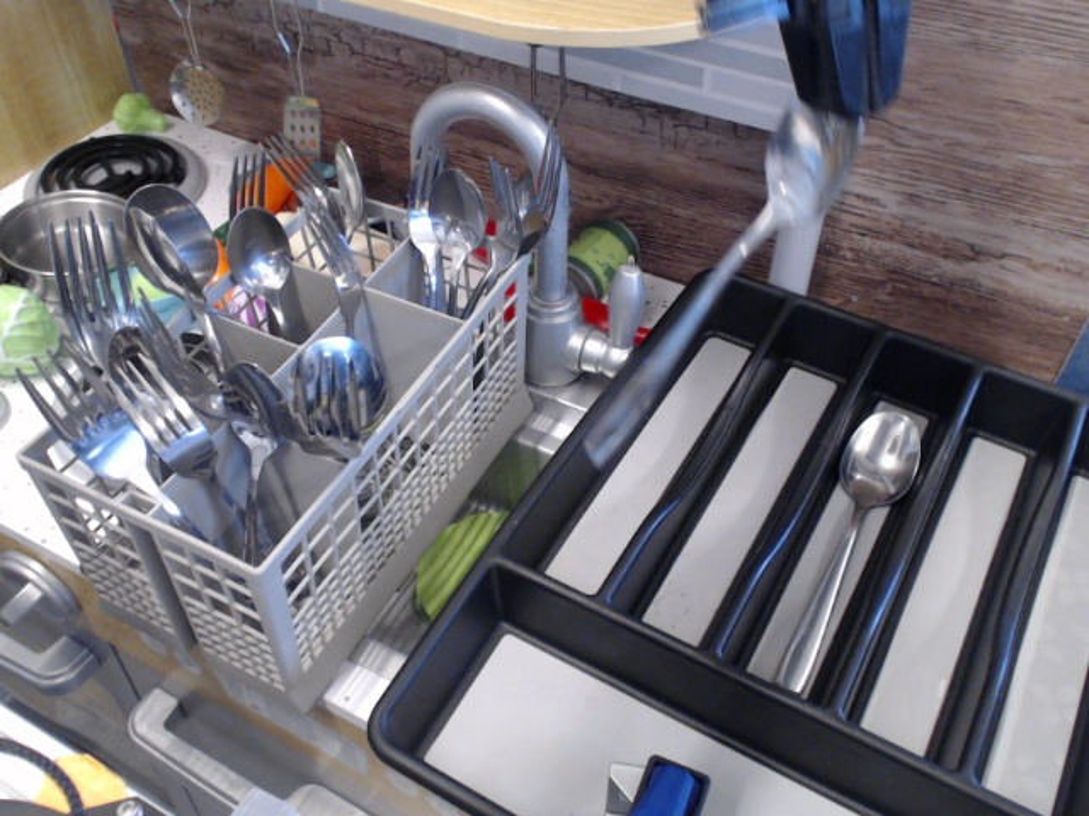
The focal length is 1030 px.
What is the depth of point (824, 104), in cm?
35.3
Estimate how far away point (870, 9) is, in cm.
33.9
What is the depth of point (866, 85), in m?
0.354
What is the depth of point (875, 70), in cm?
34.7
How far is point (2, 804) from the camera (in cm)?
25.3
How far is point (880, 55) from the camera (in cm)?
34.2
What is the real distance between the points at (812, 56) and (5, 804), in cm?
32.5
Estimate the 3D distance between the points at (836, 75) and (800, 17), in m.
0.022
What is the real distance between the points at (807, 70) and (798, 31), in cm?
2.1
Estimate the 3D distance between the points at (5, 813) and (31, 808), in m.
0.006
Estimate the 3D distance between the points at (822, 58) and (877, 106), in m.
0.032
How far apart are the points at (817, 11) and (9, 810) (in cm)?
31.9
